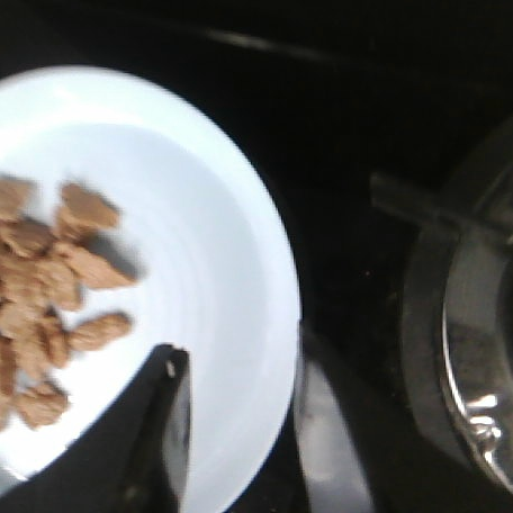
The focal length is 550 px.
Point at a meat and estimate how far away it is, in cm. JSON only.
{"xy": [91, 335], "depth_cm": 22.4}
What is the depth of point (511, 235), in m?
0.184
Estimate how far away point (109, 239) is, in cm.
22.3
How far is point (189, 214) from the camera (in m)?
0.217
